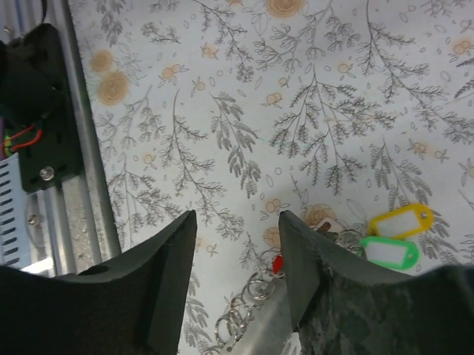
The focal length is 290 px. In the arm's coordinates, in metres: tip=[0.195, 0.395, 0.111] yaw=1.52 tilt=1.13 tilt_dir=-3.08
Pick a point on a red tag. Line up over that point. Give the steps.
Red tag: at (277, 265)
Going straight down, the gripper lands at: (267, 230)
Error right in the picture ≈ 0.007 m
Error up in the picture ≈ -0.029 m
Picture right, in the arm's axes = (cos(yaw), sin(yaw)) = (cos(1.52), sin(1.52)) = (0.051, 0.999)
Picture up, in the arm's axes = (-sin(yaw), cos(yaw)) = (-0.999, 0.051)
Move = error right × picture right + error up × picture up = 0.007 × (0.051, 0.999) + (-0.029) × (-0.999, 0.051) = (0.029, 0.006) m
Target = tip + move = (0.195, 0.395) + (0.029, 0.006) = (0.224, 0.401) m
Distance to move = √(0.029² + 0.006²) = 0.030 m
Lined up already (within 0.02 m)? 0.030 ≥ 0.02, so no
